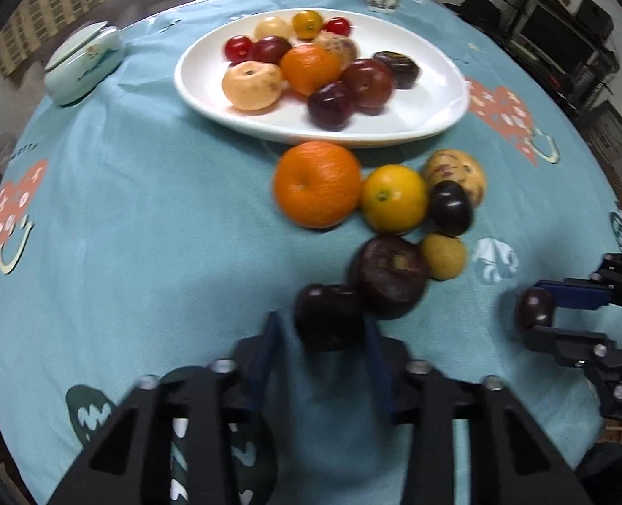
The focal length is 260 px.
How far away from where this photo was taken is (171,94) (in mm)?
179

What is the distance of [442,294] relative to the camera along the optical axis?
13.3 centimetres

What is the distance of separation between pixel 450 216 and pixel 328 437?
4.91 inches

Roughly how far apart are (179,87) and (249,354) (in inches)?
6.88

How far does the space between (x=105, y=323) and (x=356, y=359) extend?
0.474 feet

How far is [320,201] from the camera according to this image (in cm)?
11.8

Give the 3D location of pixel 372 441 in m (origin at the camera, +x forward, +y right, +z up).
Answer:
(0.102, 0.030, -0.095)

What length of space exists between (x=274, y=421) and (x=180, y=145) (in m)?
0.182

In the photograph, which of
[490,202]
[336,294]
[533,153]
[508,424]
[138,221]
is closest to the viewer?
[508,424]

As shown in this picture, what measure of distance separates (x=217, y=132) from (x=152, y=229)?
81 mm

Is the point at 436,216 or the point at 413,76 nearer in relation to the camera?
the point at 436,216

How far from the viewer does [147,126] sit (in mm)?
164

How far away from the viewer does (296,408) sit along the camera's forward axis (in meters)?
0.108

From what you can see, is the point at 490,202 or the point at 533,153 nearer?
the point at 490,202

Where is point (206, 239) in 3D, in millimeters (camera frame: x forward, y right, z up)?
(136, -58, 7)

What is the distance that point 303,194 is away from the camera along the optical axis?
118 millimetres

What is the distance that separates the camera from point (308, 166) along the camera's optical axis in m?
0.116

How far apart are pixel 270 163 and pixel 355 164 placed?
0.057 metres

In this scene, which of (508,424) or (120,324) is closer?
(508,424)

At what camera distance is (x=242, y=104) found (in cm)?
15.0

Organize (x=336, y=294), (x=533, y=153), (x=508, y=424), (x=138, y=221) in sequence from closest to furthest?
(x=508, y=424)
(x=336, y=294)
(x=138, y=221)
(x=533, y=153)

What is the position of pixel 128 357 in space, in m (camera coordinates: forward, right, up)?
(0.108, -0.101, -0.058)

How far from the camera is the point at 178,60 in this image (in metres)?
0.205
